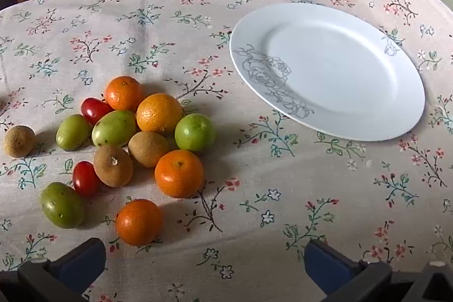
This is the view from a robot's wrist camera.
Is the orange at 179,171 too wide for the jaws at an opening of 80 mm? -> No
If you use the orange at 179,171 as a reference, is the white plate at 317,63 on the left or the right in the photo? -> right
Answer down or up: on screen, which way is the orange at 179,171 from the white plate at 317,63? -> down
